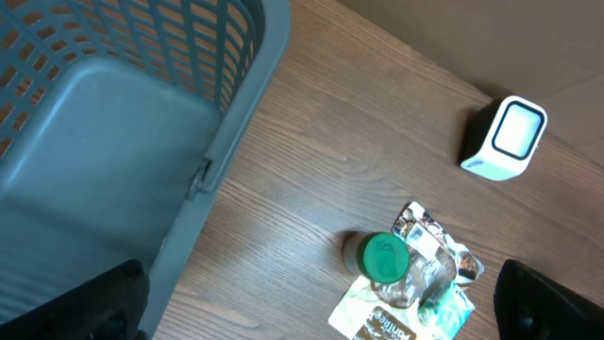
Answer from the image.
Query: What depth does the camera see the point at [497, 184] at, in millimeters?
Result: 557 mm
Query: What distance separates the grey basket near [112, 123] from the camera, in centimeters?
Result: 42.7 cm
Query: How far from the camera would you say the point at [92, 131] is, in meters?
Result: 0.420 m
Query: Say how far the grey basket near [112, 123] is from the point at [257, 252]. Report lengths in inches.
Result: 10.8 in
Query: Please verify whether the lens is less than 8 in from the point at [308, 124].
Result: no
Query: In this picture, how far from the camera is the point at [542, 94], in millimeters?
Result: 540 mm
